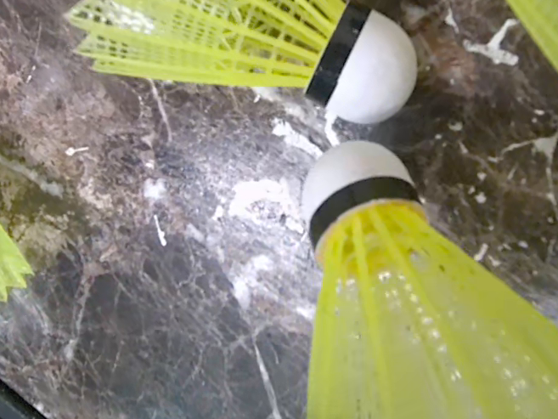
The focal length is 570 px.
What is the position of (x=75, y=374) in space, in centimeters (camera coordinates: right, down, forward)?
(-7.6, 5.7, 22.9)

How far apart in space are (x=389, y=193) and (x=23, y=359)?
0.182m

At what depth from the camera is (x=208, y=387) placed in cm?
20.4

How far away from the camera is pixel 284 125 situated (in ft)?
0.563

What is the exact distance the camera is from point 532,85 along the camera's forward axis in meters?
0.141

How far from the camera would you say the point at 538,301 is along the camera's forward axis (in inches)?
5.96

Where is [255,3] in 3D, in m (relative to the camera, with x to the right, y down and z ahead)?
(-0.005, -0.045, 0.128)

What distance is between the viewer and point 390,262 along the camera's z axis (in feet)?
0.350

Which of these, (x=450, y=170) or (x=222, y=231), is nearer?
(x=450, y=170)

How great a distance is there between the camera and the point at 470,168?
0.151 metres

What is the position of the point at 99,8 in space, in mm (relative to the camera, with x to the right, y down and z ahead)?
(-41, -44, 132)

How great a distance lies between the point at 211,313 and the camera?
0.197 m

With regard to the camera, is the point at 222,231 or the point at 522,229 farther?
the point at 222,231

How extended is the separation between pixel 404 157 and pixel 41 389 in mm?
171

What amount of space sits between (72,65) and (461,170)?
0.136 meters

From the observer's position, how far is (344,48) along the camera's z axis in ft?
0.434

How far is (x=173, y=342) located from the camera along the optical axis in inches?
8.11

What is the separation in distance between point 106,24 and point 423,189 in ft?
0.301

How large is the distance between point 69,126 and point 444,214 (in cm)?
13.4

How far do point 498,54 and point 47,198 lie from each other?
0.164m
